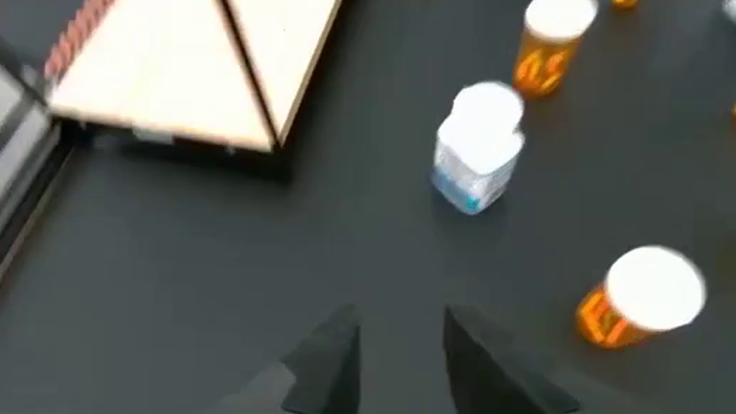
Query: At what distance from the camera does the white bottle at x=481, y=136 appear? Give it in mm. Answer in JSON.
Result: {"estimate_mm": 276}
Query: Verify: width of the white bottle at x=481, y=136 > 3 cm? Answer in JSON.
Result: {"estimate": true}
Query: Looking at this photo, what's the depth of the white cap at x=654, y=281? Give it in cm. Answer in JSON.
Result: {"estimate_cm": 24.4}
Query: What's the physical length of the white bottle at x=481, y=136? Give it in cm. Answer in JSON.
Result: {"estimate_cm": 9.0}
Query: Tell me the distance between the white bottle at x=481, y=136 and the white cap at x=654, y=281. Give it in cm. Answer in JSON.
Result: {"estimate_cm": 12.4}
